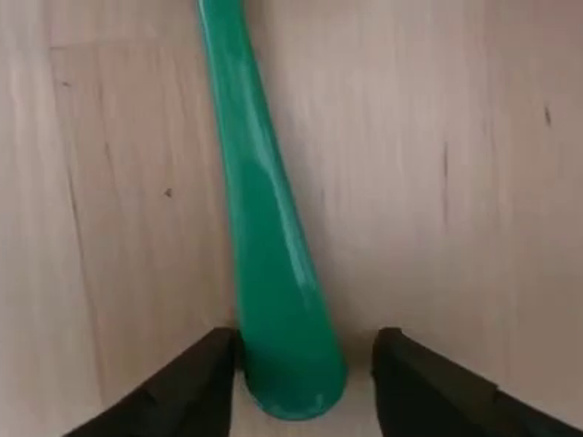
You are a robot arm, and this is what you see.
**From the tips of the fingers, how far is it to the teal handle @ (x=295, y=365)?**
1.1 centimetres.

